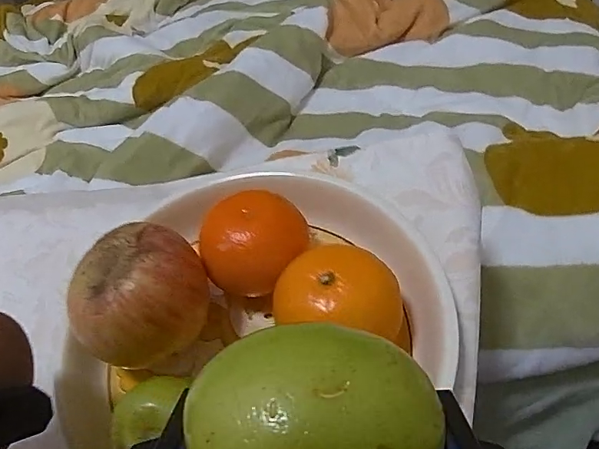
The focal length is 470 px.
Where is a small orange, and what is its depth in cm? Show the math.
Location: (256, 232)
Edge pixels: (214, 282), (283, 198)
Size in pixels = √((283 − 214)² + (282 − 198)²) = 109 px
Physical size ≈ 5.4 cm
Depth = focal length × physical size ÷ size in pixels = 470 × 5.4 ÷ 109 = 23.3 cm
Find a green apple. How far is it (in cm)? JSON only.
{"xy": [315, 429], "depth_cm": 7.7}
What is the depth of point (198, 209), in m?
0.267
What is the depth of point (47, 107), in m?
0.691
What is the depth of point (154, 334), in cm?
19.8
